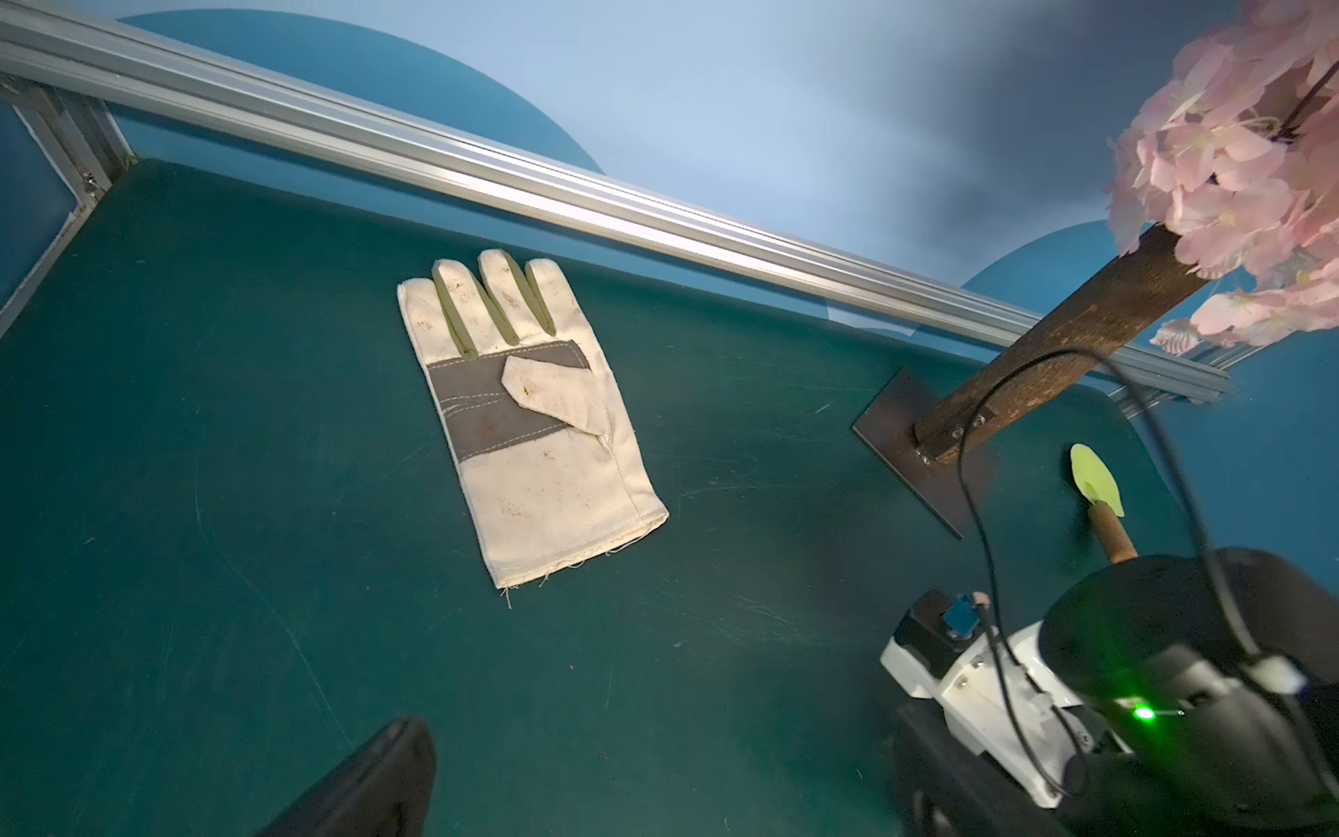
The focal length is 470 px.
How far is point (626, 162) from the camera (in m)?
0.382
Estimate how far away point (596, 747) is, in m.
0.262
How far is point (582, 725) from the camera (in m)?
0.264
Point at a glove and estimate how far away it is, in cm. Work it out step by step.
Pixel: (560, 495)
Endpoints: (477, 281), (584, 559)
Size in pixels = √((584 − 477)² + (559 − 281)²) = 298 px
True size ≈ 22.1 cm
Depth = focal length × true size / size in pixels = 470 × 22.1 / 298 = 34.9 cm
